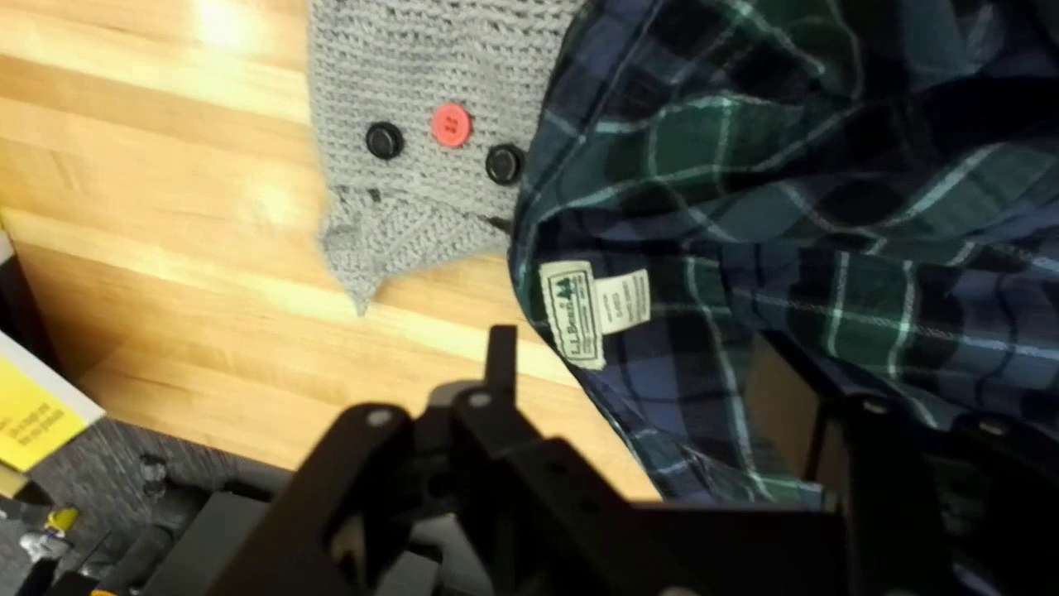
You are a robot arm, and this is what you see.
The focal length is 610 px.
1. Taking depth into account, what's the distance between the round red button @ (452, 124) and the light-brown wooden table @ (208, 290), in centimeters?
It's about 22.3 cm.
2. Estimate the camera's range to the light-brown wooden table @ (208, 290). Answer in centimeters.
Roughly 39.3 cm.
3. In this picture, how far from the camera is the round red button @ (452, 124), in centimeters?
Maybe 27.6 cm.
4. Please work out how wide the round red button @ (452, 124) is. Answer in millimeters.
Approximately 19 mm.
